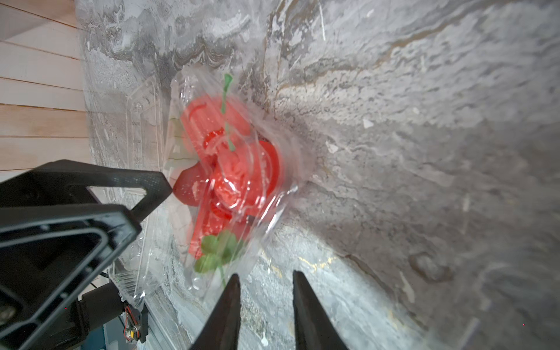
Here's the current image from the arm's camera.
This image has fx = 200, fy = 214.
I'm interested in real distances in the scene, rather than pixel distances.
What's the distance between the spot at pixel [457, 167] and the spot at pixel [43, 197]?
21.7 cm
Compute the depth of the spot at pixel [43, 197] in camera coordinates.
12.1 cm
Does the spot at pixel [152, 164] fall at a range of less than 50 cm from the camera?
Yes
